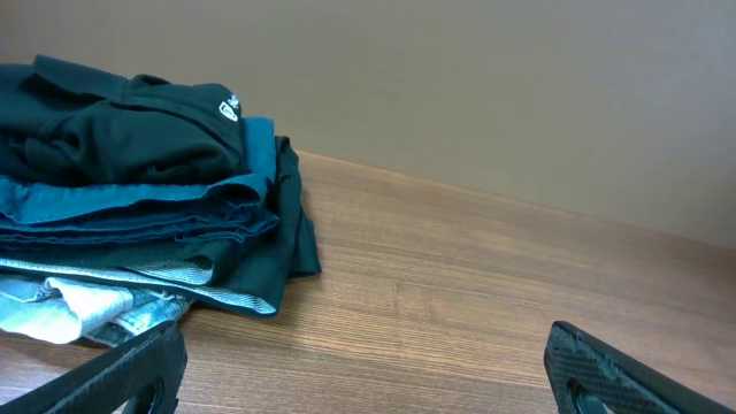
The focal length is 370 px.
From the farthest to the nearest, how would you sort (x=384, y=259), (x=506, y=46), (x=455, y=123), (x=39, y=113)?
(x=455, y=123) > (x=506, y=46) > (x=384, y=259) > (x=39, y=113)

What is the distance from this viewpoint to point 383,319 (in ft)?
1.112

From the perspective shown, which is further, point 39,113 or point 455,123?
point 455,123

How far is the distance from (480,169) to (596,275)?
23.5 centimetres

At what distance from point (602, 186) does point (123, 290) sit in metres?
0.703

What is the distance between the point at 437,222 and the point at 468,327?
0.188 meters

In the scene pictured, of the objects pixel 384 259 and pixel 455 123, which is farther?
pixel 455 123

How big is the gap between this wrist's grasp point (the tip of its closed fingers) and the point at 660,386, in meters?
0.060

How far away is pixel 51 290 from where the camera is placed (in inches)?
9.41

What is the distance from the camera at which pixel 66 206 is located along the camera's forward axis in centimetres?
24.7

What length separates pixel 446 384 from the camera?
0.295 meters

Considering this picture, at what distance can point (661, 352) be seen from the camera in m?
0.397

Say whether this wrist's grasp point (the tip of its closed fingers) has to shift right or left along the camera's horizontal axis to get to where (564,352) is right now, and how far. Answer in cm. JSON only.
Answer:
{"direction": "right", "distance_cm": 4.7}

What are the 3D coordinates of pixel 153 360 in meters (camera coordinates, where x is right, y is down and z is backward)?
(-0.047, 0.033, -0.081)

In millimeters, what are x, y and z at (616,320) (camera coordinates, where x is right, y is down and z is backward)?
(286, 130, -426)

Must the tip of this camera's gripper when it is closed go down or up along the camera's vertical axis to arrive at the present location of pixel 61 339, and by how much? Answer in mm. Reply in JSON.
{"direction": "down", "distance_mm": 47}

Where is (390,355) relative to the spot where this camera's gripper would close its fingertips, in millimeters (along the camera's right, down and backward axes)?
(19, 88, -210)

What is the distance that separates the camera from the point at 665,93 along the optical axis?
55.9cm

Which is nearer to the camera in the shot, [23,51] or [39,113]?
[39,113]

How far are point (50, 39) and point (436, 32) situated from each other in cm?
54.0

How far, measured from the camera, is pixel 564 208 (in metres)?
0.670

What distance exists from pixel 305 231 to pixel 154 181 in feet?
0.452

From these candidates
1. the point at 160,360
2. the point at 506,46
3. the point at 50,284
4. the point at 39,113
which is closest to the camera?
the point at 160,360

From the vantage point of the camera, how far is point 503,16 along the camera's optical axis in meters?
0.503

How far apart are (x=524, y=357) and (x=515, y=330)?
31 millimetres

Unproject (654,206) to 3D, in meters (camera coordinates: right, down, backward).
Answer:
(0.518, -0.003, -0.668)

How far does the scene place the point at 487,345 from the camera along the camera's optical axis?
13.50 inches
